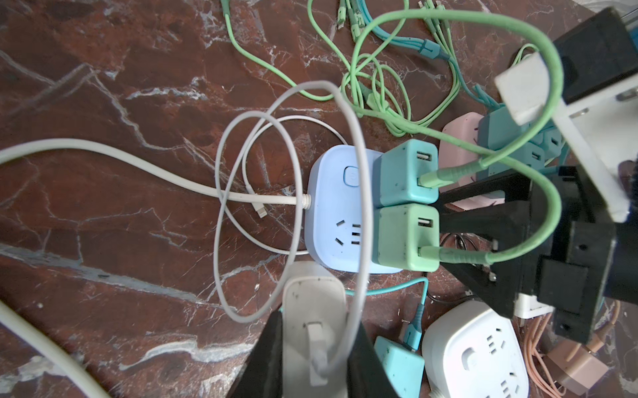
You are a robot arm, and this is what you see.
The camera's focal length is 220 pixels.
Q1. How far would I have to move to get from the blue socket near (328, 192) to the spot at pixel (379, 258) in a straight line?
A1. 60 millimetres

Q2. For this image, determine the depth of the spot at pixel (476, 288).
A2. 150 millimetres

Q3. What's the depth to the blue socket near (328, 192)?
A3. 177 millimetres

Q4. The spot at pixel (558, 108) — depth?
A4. 114 millimetres

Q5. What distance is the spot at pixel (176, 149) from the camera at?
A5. 177 millimetres

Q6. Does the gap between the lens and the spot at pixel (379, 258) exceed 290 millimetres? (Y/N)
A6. N

